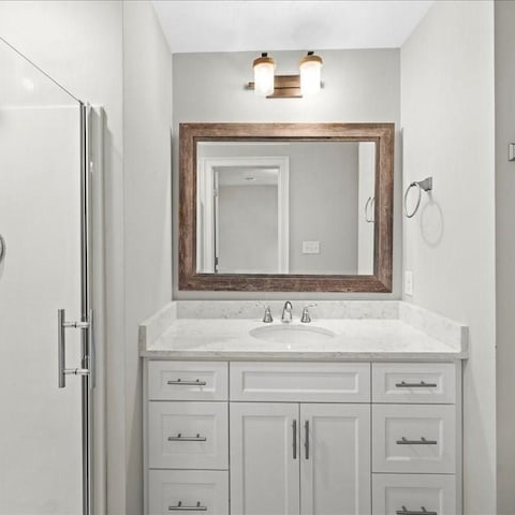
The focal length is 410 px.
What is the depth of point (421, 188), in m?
1.96
